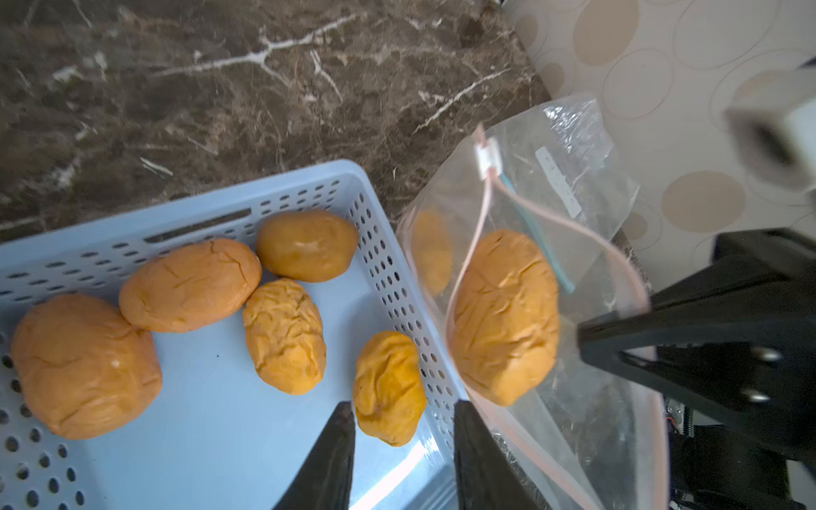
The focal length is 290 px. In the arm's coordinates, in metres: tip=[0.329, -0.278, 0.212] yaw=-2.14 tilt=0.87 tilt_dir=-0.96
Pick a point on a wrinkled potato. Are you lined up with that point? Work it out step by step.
Wrinkled potato: pixel (505, 319)
Where the gripper would land, going straight down: (323, 379)
Offset right in the image ≈ 0.056 m
Offset up in the image ≈ 0.033 m
Image right, in the arm's axes = (cos(yaw), sin(yaw)) = (cos(-2.14), sin(-2.14)) = (-0.539, -0.842)
Image up, in the arm's axes = (-sin(yaw), cos(yaw)) = (0.842, -0.539)
Move = offset right × image right + offset up × image up = 0.056 × (-0.539, -0.842) + 0.033 × (0.842, -0.539) = (-0.002, -0.065) m
New position = tip + move = (0.329, -0.278) + (-0.002, -0.065) = (0.327, -0.343) m
Distance to move = √((-0.002)² + (-0.065)²) = 0.065 m
Lined up (within 0.02 m)? 0.065 ≥ 0.02, so no
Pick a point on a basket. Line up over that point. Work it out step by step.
Basket: pixel (216, 447)
Where the gripper would land, going straight down: (323, 379)
Offset right in the image ≈ -0.074 m
Offset up in the image ≈ -0.045 m
Image right, in the arm's axes = (cos(yaw), sin(yaw)) = (cos(-2.14), sin(-2.14)) = (-0.539, -0.842)
Image up, in the arm's axes = (-sin(yaw), cos(yaw)) = (0.842, -0.539)
Move = offset right × image right + offset up × image up = -0.074 × (-0.539, -0.842) + (-0.045) × (0.842, -0.539) = (0.002, 0.087) m
New position = tip + move = (0.329, -0.278) + (0.002, 0.087) = (0.331, -0.191) m
Distance to move = √(0.002² + 0.087²) = 0.087 m
Already lined up (within 0.02 m)? 0.087 ≥ 0.02, so no
